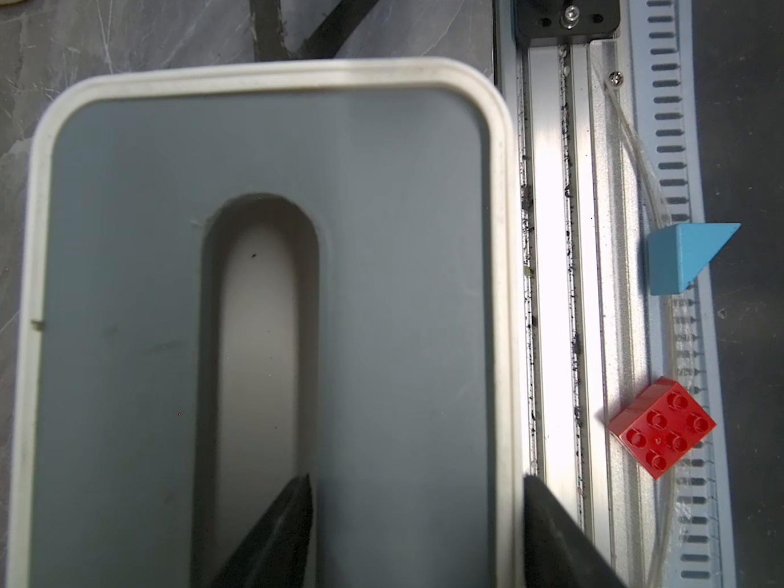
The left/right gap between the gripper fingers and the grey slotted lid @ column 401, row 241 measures 0.004m left.
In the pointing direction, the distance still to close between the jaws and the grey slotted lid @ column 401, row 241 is 0.019m.
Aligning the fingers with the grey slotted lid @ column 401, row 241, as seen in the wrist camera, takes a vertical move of 0.056m up.
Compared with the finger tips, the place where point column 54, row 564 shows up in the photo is lower.
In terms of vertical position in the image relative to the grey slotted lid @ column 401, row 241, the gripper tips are further down.
